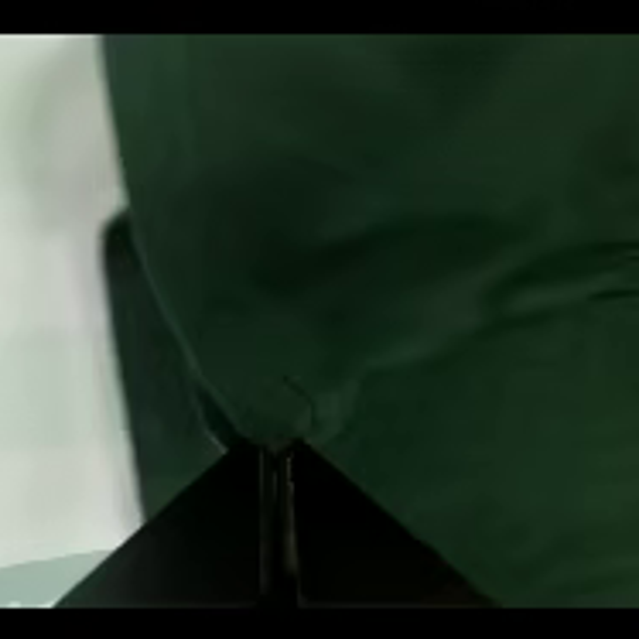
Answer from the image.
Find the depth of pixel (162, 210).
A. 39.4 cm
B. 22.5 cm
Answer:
B
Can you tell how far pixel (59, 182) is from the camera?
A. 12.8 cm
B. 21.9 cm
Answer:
B
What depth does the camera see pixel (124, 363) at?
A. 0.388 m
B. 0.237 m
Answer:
B
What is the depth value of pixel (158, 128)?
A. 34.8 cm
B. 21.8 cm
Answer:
B
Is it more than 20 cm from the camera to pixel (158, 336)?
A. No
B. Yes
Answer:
B
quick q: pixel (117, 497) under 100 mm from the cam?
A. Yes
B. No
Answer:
B
